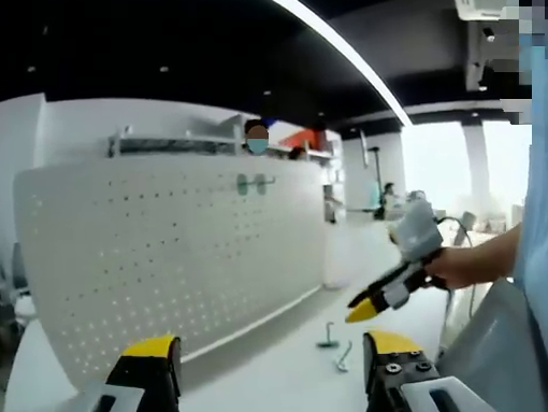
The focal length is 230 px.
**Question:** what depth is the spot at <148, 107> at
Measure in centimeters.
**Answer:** 246.0 centimeters

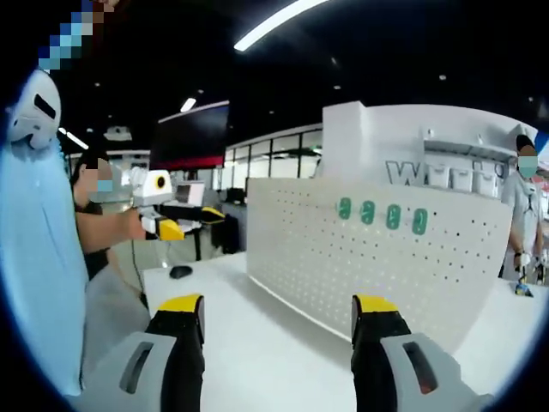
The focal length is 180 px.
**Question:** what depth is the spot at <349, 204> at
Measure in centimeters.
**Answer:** 34.5 centimeters

